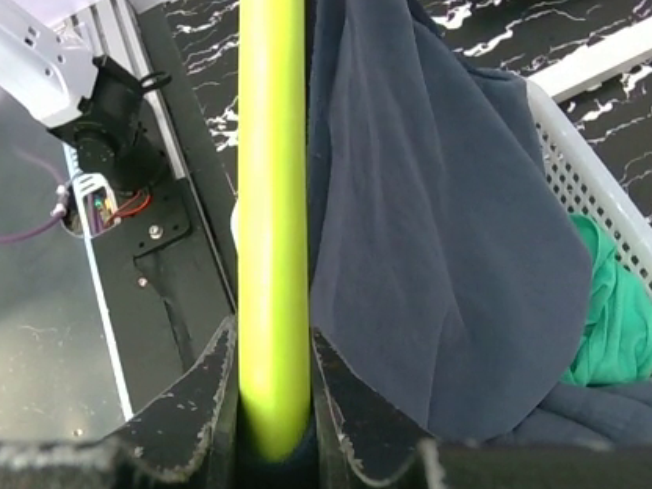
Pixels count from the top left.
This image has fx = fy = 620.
Looking through the camera, pixel (x=129, y=334) is about 23 inches away.
From the camera's viewpoint, the closer of pixel (x=260, y=257) and pixel (x=612, y=282) is pixel (x=260, y=257).
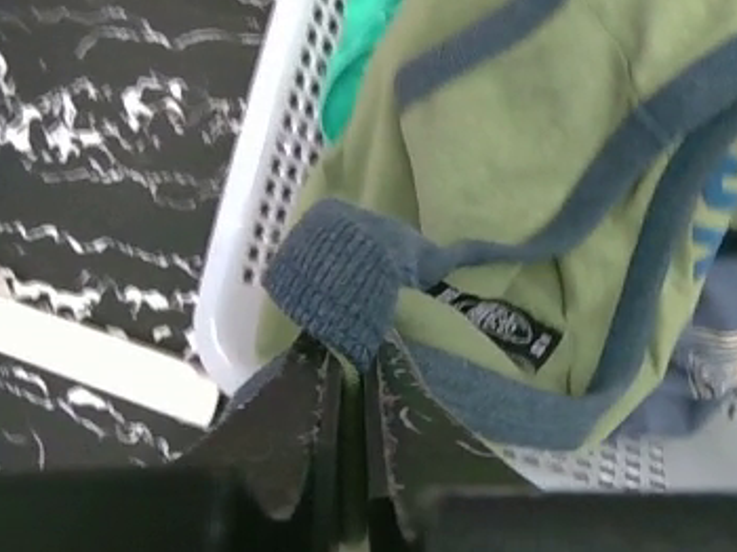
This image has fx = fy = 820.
Looking through the camera, pixel (x=217, y=247) is about 14 inches away.
From the camera's viewpoint, the closer of pixel (x=78, y=213) and pixel (x=611, y=449) is pixel (x=611, y=449).
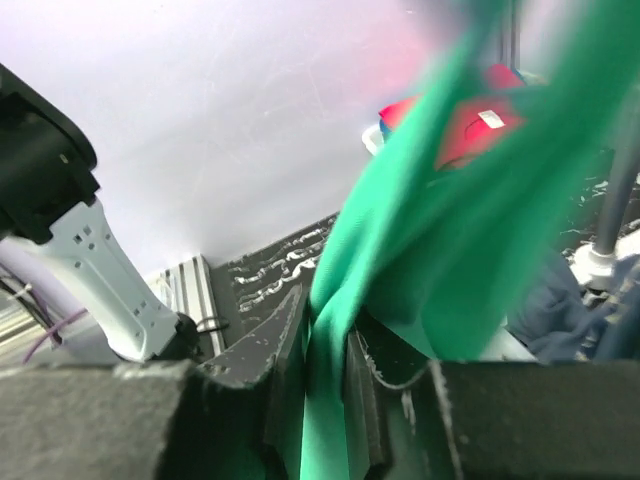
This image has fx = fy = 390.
Looking through the camera, pixel (x=476, y=270) is about 5 inches away.
From the camera's viewpoint, the closer of pixel (x=316, y=237) and pixel (x=124, y=99) is pixel (x=124, y=99).
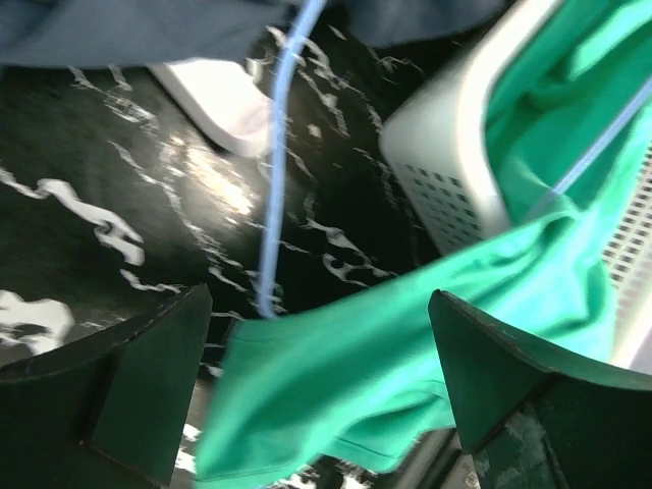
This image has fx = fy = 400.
Looking through the camera, pixel (x=64, y=447) is about 3 inches away.
From the camera's viewpoint, the closer of pixel (x=231, y=292) and pixel (x=401, y=21) is pixel (x=401, y=21).
